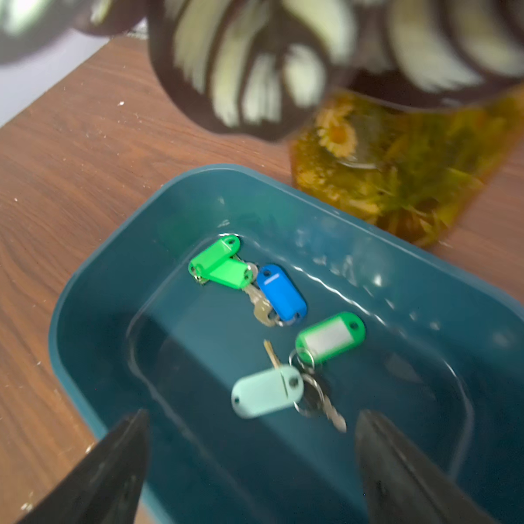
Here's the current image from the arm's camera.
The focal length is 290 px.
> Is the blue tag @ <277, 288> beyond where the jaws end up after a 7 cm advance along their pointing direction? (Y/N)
Y.
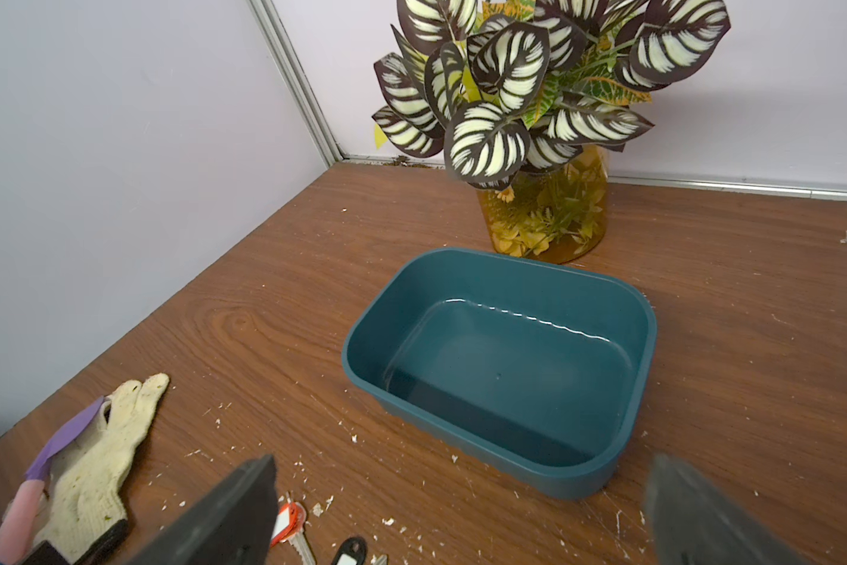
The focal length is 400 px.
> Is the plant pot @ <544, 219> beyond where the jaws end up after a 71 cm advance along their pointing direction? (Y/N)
N.
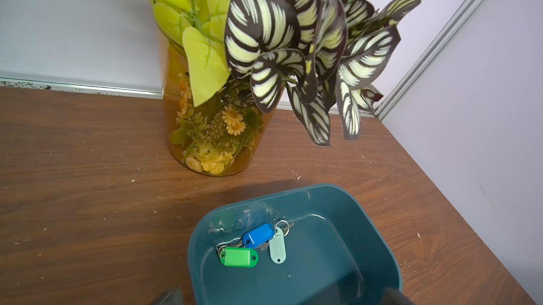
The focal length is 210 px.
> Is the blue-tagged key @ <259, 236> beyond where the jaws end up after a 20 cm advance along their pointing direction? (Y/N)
N.
